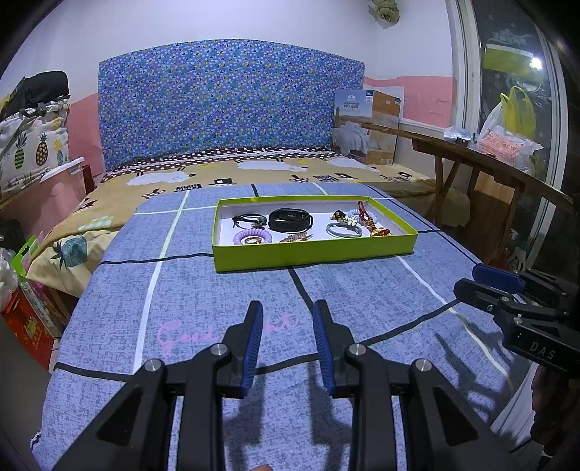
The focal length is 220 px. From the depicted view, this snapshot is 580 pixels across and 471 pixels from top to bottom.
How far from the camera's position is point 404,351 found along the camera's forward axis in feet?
0.517

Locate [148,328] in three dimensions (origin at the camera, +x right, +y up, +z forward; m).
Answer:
(-0.123, -0.071, 0.162)

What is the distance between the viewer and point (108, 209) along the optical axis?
53.6 cm

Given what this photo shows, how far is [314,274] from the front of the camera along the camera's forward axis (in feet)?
0.804

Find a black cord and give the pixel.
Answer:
(246, 219)

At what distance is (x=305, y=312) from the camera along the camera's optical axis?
195mm

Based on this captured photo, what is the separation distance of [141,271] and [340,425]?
255 millimetres

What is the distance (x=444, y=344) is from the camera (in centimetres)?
15.8

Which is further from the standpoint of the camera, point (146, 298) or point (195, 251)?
point (195, 251)

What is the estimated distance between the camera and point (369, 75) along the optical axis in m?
1.359

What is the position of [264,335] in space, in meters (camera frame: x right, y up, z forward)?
(-0.019, -0.072, 0.174)

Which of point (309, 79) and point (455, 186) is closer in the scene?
point (455, 186)

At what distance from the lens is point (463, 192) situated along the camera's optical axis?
0.952 meters

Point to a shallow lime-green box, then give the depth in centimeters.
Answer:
[311, 254], 25.6 centimeters

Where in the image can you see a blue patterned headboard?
(232, 101)

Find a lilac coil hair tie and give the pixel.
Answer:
(252, 237)

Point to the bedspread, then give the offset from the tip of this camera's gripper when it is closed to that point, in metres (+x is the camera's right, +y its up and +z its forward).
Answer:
(203, 301), offset (-0.081, -0.016, 0.072)

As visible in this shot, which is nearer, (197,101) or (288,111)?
(197,101)

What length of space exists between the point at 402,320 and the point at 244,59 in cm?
161.6

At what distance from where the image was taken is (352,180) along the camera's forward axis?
901 mm

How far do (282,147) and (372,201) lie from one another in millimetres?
1284

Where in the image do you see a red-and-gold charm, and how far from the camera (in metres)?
[373, 225], 0.338 metres

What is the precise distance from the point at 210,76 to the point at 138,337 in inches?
59.78
